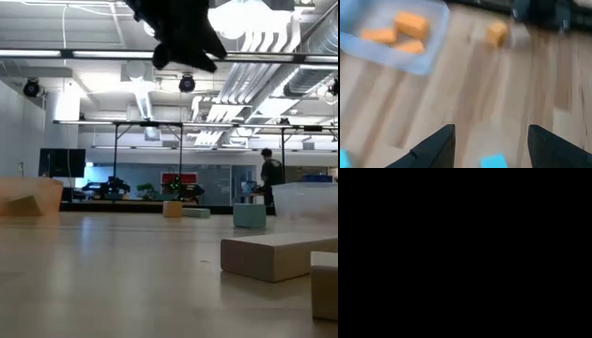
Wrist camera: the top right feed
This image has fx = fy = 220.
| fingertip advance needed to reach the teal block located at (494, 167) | 151 millimetres |
